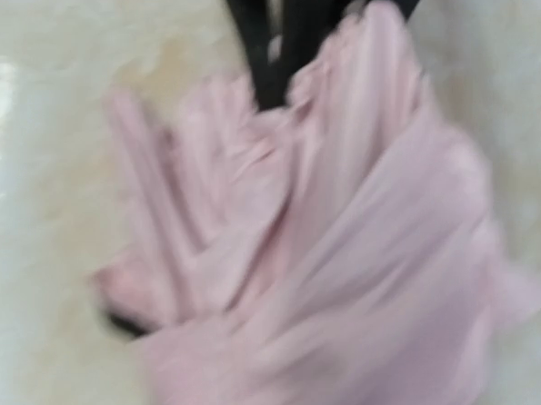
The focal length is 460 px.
For the log: distance between the spot at pixel 105,66 and the spot at pixel 63,52? Measure in cm. Answer: 2.1
is the spot at pixel 105,66 nearer to camera compared to the spot at pixel 262,90
Yes or no? Answer: No.
Distance from camera to the spot at pixel 77,374 minus distance to the spot at pixel 378,75: what is it? Measure in cm. Answer: 5.0
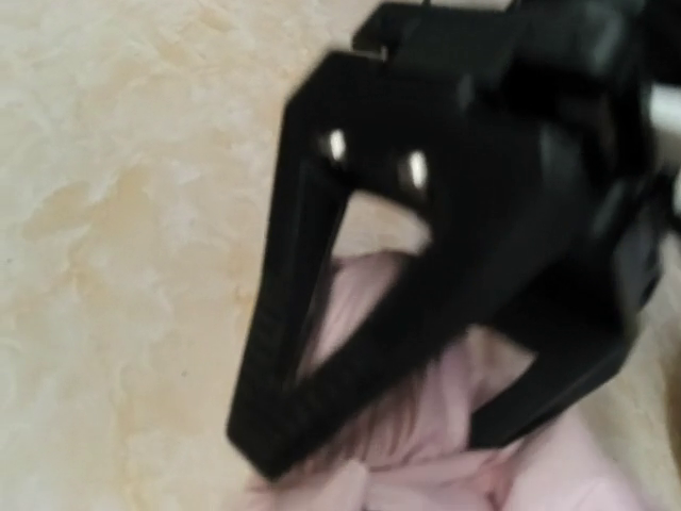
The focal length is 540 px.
For the log: distance between the spot at pixel 478,291 and the spot at pixel 249,55? Measure in cm. Answer: 20.3
is the spot at pixel 430,186 nearer to camera compared to the spot at pixel 155,137
Yes or no? Answer: Yes.
Distance from camera to the spot at pixel 93,257 minus distance to the spot at pixel 478,291: what is it? Measure in cm. Answer: 8.1
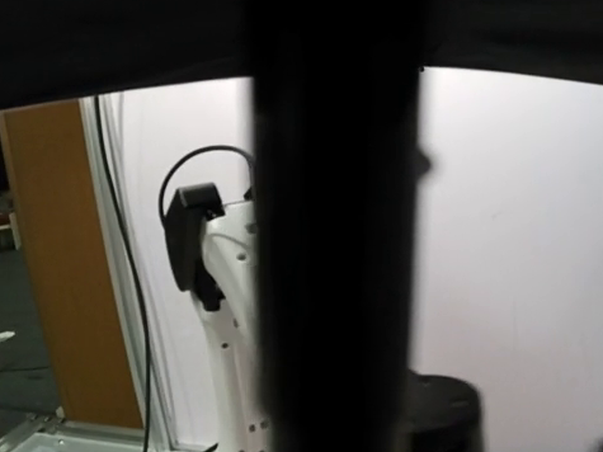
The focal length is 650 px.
For the log: distance between the spot at pixel 495,401 and the spot at pixel 522,285? Measure in cm. Answer: 15.4
is the spot at pixel 531,207 nearer to camera compared to the spot at pixel 76,376
Yes or no? Answer: Yes.
Distance from camera to the spot at pixel 163,259 minus distance to the spot at pixel 495,121: what is it? Measure in cm. Answer: 18.4
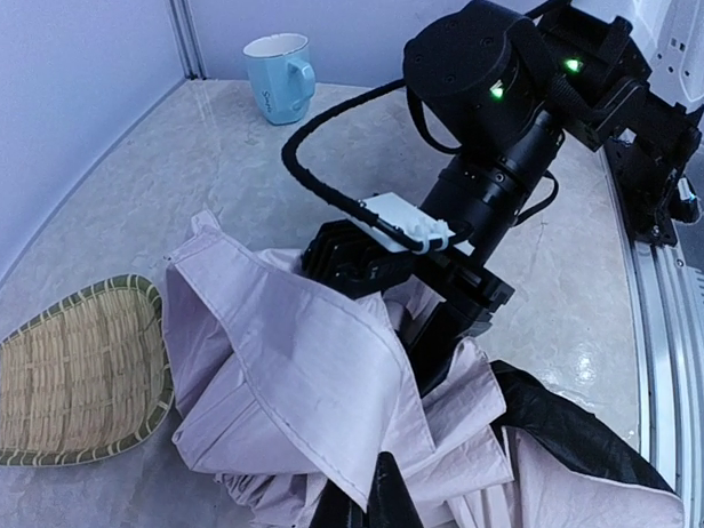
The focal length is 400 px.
For the log: distance between the spot at pixel 609,225 and the spot at pixel 621,191? Measure in cm. Answer: 6.4
is the spot at pixel 226,521 nearer to camera compared to the spot at pixel 613,233
Yes or no? Answer: Yes.
Distance from camera to the spot at pixel 261,215 minus distance to the spot at pixel 436,88: what is it? Measure in cm. Answer: 25.0
